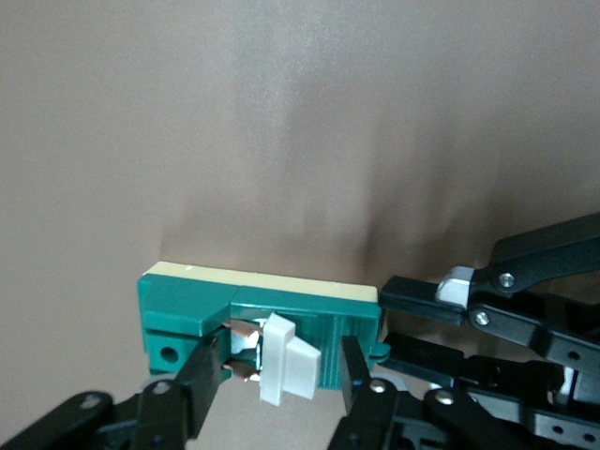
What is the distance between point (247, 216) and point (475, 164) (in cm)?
10.8

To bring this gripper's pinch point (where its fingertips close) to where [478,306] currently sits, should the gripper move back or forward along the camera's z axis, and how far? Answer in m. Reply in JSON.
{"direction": "back", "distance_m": 0.026}

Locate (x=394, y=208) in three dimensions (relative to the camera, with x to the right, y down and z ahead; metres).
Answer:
(0.043, -0.008, 0.169)

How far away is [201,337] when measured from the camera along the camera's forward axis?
0.154m

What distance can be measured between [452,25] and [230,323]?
0.508ft

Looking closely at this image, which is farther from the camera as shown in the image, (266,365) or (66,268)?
(66,268)

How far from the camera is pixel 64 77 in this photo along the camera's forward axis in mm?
177

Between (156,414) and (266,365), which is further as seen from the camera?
(266,365)

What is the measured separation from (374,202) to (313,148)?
38 mm

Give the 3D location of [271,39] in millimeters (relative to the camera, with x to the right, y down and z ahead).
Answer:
(-13, -81, 156)

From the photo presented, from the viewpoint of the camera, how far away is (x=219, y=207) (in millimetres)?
183

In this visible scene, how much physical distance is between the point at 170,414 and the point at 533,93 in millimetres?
174

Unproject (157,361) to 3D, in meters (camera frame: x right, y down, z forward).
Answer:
(-0.064, 0.060, 0.160)

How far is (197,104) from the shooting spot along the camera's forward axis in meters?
0.170

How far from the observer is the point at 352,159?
6.51 inches

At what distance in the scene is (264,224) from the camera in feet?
0.596

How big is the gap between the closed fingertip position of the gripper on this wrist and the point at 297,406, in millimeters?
67

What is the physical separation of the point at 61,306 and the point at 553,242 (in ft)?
0.841

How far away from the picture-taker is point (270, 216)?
180 mm

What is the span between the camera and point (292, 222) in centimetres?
17.9

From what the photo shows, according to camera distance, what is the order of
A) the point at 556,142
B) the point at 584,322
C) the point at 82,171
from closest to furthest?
the point at 584,322
the point at 556,142
the point at 82,171

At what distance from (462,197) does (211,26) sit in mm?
135

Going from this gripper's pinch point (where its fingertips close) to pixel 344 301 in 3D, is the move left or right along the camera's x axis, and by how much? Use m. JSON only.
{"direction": "right", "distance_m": 0.030}

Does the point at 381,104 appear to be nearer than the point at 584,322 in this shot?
No

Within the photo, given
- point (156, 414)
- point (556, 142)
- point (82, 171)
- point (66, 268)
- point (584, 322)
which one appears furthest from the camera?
point (66, 268)

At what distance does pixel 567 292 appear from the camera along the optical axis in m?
0.165

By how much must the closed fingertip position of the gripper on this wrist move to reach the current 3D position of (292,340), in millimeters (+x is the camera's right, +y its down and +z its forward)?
(7, -12, -13)
